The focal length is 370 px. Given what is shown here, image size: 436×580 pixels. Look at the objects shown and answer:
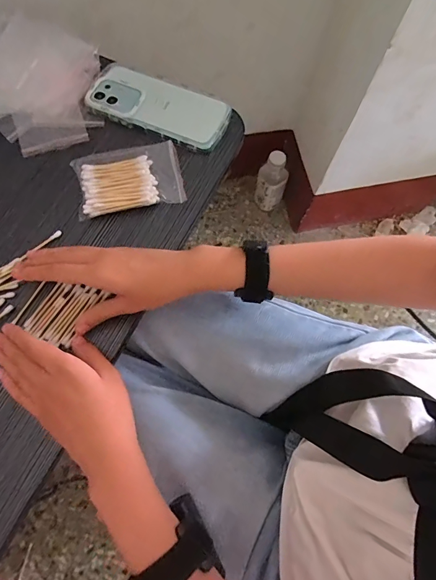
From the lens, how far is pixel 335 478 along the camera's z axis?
321 millimetres

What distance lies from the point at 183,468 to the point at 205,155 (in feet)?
1.12

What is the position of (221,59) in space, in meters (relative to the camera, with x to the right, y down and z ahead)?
(0.006, -0.420, 0.665)

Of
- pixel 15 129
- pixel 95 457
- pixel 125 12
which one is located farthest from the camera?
pixel 125 12

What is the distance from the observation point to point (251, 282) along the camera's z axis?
335 millimetres

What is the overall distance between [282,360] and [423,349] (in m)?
0.16

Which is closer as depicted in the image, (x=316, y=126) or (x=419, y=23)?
(x=419, y=23)

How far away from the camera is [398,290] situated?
0.32 meters

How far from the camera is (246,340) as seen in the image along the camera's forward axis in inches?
15.42

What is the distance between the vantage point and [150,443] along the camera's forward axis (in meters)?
0.36

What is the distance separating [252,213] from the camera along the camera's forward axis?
97.7 centimetres

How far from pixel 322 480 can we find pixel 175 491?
0.14m

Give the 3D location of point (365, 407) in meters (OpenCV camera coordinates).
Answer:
(0.137, 0.110, 0.342)

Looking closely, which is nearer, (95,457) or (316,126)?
(95,457)

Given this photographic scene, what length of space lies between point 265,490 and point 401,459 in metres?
0.14

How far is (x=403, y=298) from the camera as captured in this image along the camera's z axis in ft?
1.05

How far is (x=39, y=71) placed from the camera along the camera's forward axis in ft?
1.48

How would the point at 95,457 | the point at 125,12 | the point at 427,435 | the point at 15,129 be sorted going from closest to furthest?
the point at 95,457 → the point at 427,435 → the point at 15,129 → the point at 125,12

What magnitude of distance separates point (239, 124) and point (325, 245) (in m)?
0.21

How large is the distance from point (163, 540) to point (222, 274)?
8.16 inches

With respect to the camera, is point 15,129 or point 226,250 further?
point 15,129

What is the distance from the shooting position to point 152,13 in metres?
0.58

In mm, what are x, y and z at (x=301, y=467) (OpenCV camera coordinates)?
(77, 164, 339)
